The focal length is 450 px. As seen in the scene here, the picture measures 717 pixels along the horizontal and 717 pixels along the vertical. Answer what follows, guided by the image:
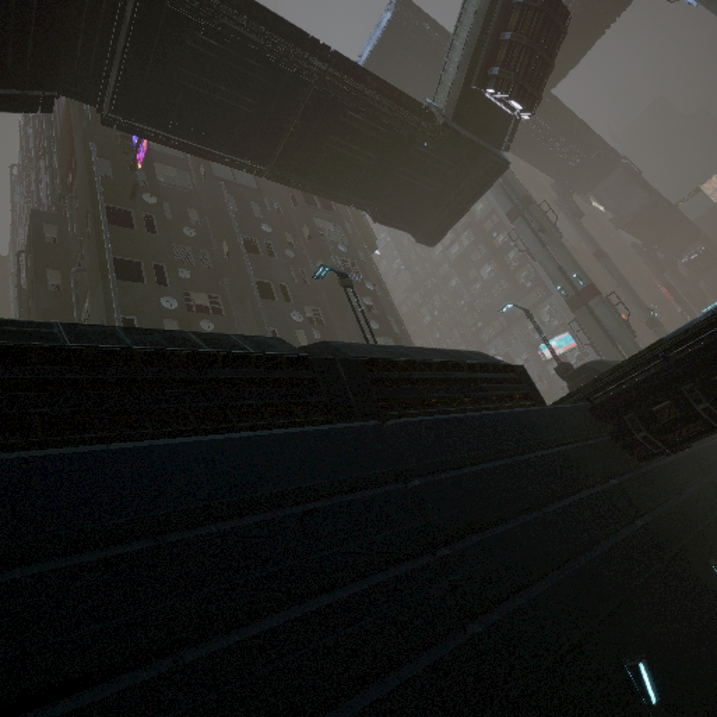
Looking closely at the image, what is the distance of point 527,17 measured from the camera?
18.5 m

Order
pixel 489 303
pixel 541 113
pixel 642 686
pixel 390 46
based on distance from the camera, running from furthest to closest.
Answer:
pixel 489 303, pixel 541 113, pixel 390 46, pixel 642 686

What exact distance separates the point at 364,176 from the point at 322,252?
647cm

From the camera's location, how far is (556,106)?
42094 millimetres

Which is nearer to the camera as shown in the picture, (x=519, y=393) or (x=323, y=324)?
(x=519, y=393)

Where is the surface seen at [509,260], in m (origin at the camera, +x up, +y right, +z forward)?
(12.58, 19.43, 57.35)

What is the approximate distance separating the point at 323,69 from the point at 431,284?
48533 mm

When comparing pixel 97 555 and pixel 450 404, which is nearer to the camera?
pixel 97 555

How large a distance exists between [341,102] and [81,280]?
1337 centimetres

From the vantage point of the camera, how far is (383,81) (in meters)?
18.3

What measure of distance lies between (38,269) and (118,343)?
1950 centimetres

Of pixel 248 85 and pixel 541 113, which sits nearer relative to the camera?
pixel 248 85

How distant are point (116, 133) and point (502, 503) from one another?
24.4 m

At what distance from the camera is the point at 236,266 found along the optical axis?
21775 millimetres

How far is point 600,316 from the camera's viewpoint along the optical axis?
3032cm

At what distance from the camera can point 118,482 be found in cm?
403

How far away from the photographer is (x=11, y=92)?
1324 centimetres

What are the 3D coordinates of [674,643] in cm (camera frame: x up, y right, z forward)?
(-508, 563, 786)

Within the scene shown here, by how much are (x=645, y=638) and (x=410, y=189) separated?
20548mm

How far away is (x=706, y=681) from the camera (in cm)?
778

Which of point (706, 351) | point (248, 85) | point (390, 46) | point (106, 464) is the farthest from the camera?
point (390, 46)

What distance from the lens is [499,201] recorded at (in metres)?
36.5

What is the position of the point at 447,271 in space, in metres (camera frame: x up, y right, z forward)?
(12.53, 12.96, 64.58)
